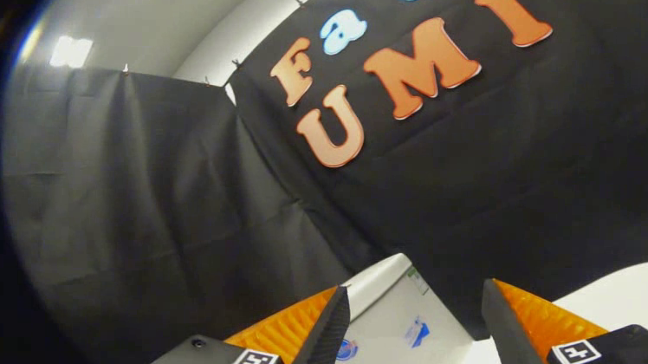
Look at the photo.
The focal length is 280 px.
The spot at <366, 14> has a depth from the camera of 1.07 metres.
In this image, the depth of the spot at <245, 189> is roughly 1.37 metres.
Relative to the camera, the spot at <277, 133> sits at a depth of 1.49 metres.
